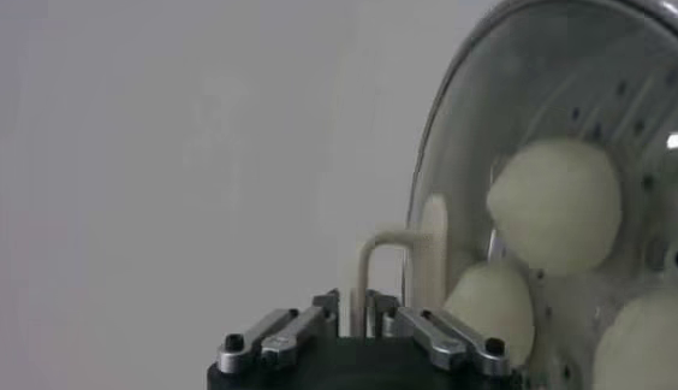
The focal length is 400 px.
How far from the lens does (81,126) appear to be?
49.1 centimetres

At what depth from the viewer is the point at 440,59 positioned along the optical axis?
488mm

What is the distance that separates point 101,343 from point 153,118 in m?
0.298

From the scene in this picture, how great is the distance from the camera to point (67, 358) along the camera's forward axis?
503mm

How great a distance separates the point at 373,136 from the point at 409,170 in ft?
0.200

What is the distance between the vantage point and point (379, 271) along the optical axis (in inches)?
20.17

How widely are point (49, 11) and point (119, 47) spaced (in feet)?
0.329

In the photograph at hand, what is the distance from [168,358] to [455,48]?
1.749ft

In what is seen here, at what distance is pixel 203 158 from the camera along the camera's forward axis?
507 mm

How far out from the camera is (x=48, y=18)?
485 millimetres

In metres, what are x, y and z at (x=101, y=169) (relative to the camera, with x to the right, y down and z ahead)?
(-0.302, -0.033, 0.500)

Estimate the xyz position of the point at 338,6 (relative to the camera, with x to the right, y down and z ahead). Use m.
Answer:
(-0.001, -0.226, 0.479)

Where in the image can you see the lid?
(517, 124)

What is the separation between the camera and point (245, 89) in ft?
1.562

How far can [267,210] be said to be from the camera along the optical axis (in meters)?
0.508
